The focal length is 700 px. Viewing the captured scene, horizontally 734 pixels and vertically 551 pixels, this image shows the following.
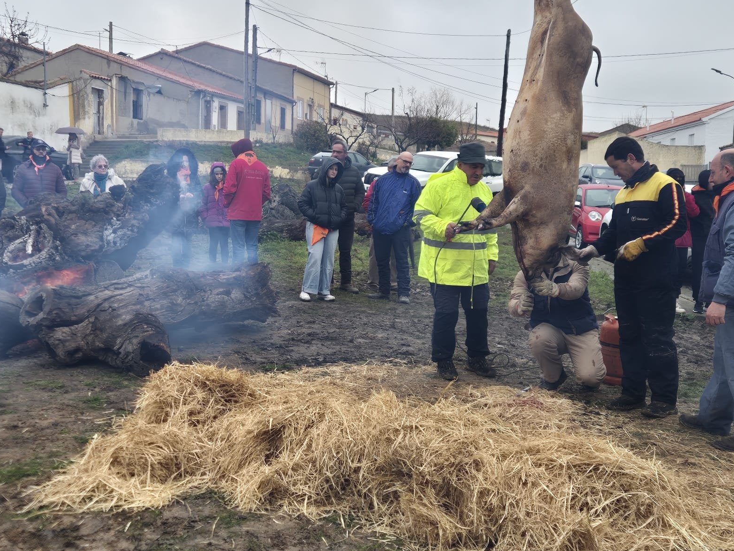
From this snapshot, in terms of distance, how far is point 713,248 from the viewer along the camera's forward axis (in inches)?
201

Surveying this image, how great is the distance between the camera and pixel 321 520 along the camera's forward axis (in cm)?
345

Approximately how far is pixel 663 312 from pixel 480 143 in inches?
77.2

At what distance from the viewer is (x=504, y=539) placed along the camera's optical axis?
318cm

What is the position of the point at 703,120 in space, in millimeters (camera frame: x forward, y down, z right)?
(49217, -10797, 23320)

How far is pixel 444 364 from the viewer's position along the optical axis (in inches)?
242

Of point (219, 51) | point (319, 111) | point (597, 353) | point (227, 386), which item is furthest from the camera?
point (319, 111)

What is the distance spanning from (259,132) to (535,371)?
112ft

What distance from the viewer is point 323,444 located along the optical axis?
3750mm

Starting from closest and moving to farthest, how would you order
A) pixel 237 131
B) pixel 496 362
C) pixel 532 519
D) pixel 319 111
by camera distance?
pixel 532 519 < pixel 496 362 < pixel 237 131 < pixel 319 111

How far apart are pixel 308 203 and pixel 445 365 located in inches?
158

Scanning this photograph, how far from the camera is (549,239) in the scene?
5.44m

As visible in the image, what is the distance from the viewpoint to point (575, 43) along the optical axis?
5.12m

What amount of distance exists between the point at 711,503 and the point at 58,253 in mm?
6767

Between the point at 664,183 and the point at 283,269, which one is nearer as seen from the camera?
the point at 664,183

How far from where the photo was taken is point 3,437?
4.21 meters

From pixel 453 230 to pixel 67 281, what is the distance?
4.41 m

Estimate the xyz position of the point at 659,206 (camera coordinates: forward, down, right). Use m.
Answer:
(5.22, -0.51, 2.15)

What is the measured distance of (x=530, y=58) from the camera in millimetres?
5428

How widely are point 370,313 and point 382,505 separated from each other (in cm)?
552

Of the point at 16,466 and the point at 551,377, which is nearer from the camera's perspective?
the point at 16,466

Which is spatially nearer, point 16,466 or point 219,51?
point 16,466

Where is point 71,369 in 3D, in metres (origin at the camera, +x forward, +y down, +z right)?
(5.90, 0.81, -2.54)
